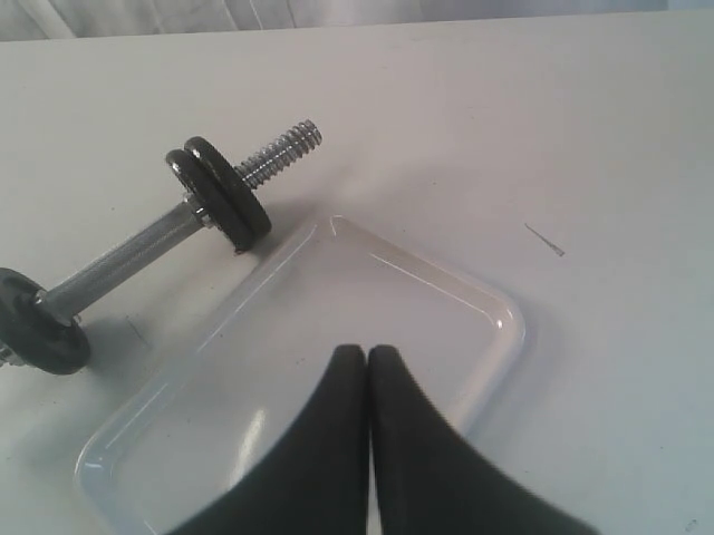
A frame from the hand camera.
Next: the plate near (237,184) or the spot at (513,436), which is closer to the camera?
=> The spot at (513,436)
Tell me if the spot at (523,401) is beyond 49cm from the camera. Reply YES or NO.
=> NO
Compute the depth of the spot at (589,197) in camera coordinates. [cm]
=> 41.2cm
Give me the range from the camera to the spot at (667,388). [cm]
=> 31.8cm
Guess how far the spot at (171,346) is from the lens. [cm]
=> 39.8cm
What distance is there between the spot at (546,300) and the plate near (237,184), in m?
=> 0.224m
